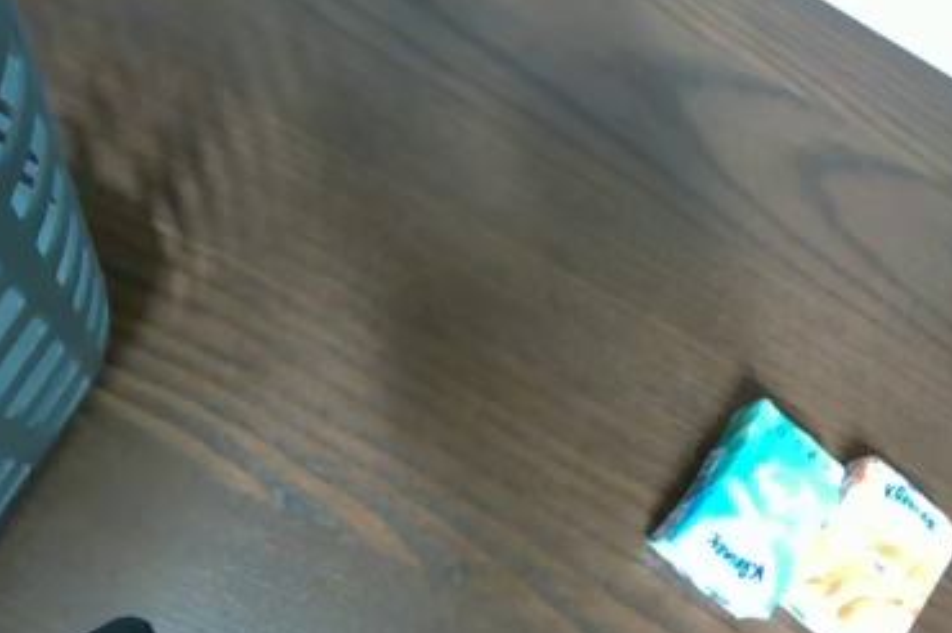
- Quick check: the packet seen at (762, 497) wider than 0.1m? (Y/N)
- N
- the depth at the packet seen at (762, 497), in metres?
- 0.33m
- Check the length of the packet seen at (762, 497). (in metres)
- 0.08m
